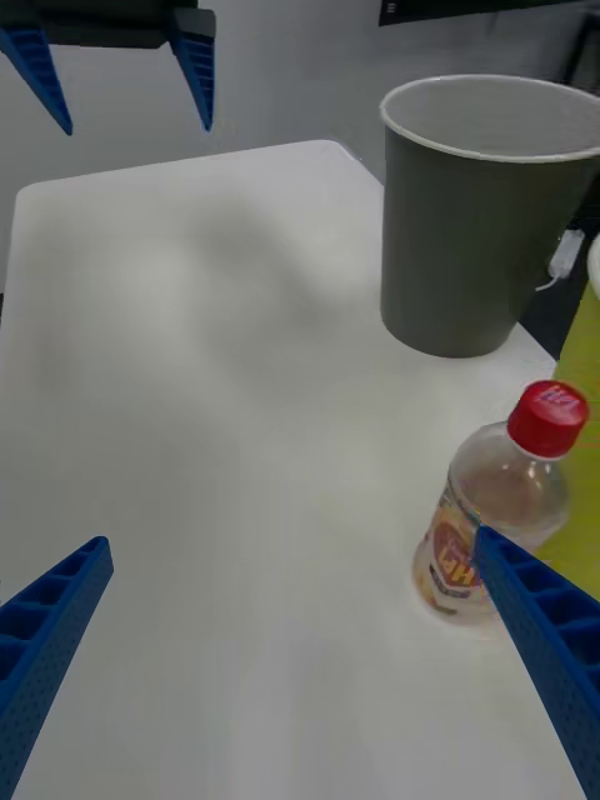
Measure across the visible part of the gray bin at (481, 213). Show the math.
True span ≈ 28.6 cm
Edges: (490, 75), (490, 351)
Span in the image = 351 - 75 = 276 px
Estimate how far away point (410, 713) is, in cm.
32.6
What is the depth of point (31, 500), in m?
0.43
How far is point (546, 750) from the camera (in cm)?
31.1
